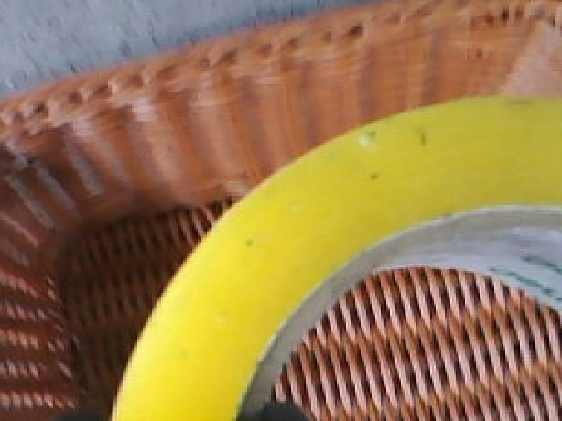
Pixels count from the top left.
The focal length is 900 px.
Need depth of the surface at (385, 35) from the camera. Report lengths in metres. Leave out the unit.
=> 0.308
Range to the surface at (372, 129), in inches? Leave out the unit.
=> 4.3
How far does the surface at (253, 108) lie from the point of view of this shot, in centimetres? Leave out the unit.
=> 31.8
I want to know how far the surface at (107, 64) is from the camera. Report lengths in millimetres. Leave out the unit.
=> 384
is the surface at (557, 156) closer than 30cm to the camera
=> Yes
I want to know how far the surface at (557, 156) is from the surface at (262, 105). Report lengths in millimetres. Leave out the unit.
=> 214
